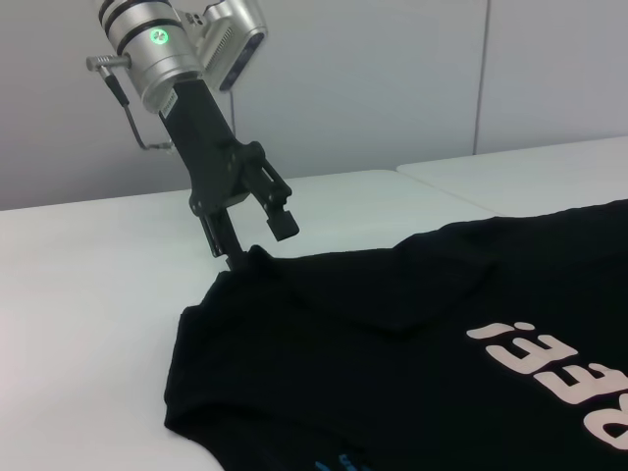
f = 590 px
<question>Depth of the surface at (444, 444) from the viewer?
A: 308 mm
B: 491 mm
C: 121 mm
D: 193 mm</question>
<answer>A: 308 mm</answer>
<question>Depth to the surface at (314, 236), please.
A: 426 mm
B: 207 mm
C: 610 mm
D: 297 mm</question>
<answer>C: 610 mm</answer>
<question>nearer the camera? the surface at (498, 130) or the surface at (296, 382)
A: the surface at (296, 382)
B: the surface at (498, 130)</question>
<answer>A: the surface at (296, 382)</answer>
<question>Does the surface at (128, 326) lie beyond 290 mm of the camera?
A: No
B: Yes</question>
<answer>B: Yes</answer>
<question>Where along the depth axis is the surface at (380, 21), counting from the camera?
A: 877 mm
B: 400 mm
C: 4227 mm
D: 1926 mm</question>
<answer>A: 877 mm</answer>
